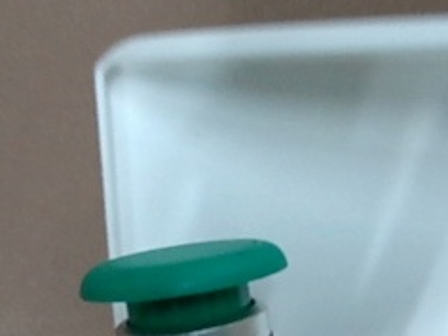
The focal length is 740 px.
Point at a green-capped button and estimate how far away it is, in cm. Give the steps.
Location: (179, 289)
Edges: (107, 301), (270, 274)
Apparent span = √((270 − 107)² + (301 − 274)²) = 165 px
True span ≈ 3.0 cm
Depth = focal length × true span ÷ apparent span = 740 × 3.0 ÷ 165 = 13.5 cm
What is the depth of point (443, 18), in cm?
24.3
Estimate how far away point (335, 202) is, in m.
0.234
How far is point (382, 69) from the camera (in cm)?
22.8
